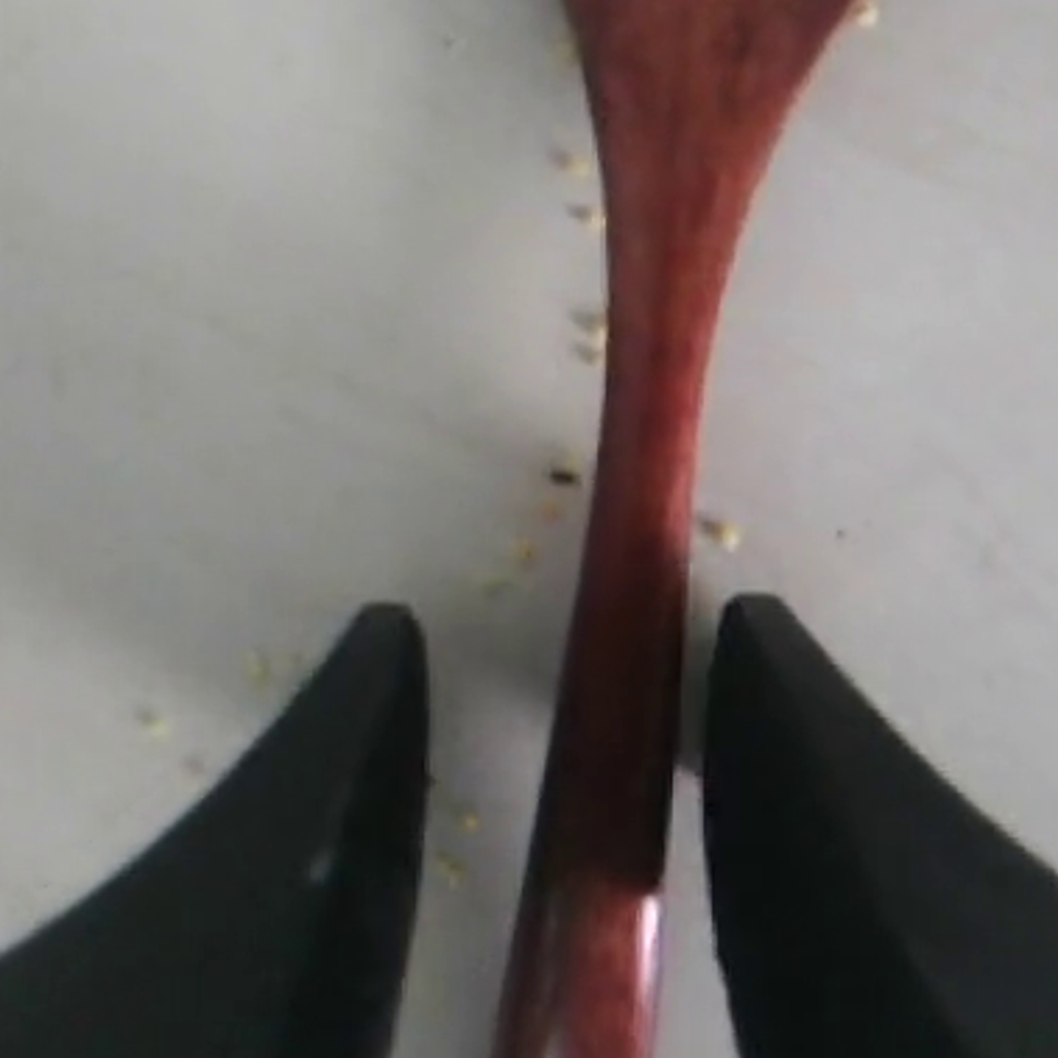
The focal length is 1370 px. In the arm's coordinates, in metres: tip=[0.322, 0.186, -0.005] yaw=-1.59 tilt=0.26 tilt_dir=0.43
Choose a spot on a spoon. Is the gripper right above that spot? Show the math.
Spoon: pixel (676, 283)
Going straight down, the gripper lands at: (570, 704)
Offset right in the picture ≈ 0.008 m
Offset up in the picture ≈ 0.037 m
Picture right, in the arm's axes = (cos(yaw), sin(yaw)) = (cos(-1.59), sin(-1.59)) = (-0.019, -1.000)
Picture up, in the arm's axes = (-sin(yaw), cos(yaw)) = (1.000, -0.019)
Move = offset right × picture right + offset up × picture up = 0.008 × (-0.019, -1.000) + 0.037 × (1.000, -0.019) = (0.037, -0.009) m
Target = tip + move = (0.322, 0.186) + (0.037, -0.009) = (0.359, 0.177) m
Length of the move = √(0.037² + (-0.009)²) = 0.038 m
Lined up (within 0.02 m)? 0.038 ≥ 0.02, so no
